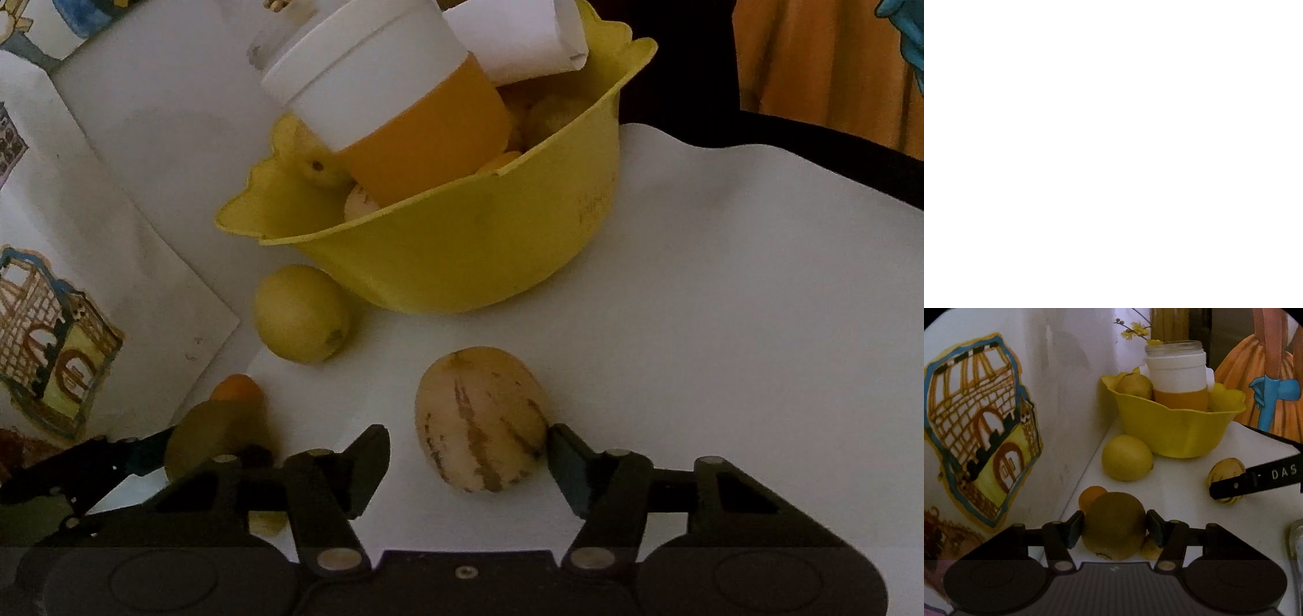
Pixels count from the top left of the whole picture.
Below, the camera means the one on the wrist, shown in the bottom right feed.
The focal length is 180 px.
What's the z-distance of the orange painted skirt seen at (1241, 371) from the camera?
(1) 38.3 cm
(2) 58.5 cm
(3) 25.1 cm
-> (1) 38.3 cm
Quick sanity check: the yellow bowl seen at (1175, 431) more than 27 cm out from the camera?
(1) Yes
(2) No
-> (2) No
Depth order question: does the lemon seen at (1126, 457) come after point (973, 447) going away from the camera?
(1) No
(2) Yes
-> (2) Yes
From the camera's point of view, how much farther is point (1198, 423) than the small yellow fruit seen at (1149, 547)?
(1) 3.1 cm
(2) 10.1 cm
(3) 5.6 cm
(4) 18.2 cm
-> (1) 3.1 cm
